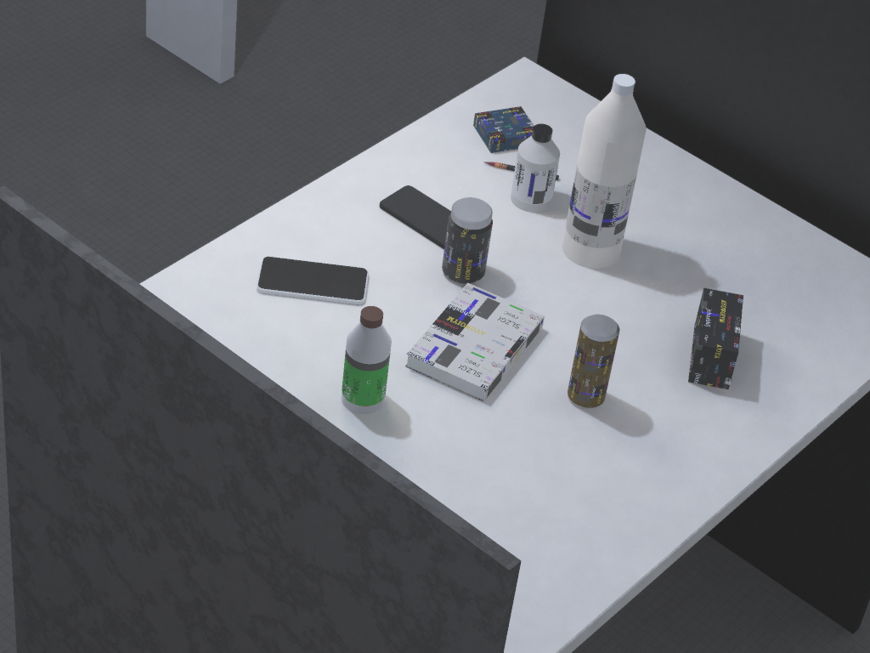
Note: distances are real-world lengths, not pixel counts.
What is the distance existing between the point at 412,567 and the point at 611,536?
16.00 inches

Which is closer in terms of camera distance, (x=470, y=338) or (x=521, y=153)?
(x=470, y=338)

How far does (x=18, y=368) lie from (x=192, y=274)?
31.2cm

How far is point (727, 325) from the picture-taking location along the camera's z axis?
2.906 meters

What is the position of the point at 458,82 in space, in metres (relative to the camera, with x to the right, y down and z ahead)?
(0.054, -0.564, 4.783)

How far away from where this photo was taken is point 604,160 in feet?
9.669

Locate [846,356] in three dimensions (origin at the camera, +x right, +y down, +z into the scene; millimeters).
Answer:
(594, 44, 2991)

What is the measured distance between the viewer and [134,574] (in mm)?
2843

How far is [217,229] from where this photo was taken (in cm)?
430.6

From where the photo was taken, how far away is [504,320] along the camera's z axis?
2.938 m

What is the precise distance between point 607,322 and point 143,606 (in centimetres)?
75.2

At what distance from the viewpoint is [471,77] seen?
480.0 cm

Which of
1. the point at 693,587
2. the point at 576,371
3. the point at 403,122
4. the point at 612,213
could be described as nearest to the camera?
the point at 576,371

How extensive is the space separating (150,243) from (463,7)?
3.836ft

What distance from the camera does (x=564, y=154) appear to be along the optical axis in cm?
328.1

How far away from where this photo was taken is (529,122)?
3293mm

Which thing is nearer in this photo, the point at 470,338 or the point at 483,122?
the point at 470,338
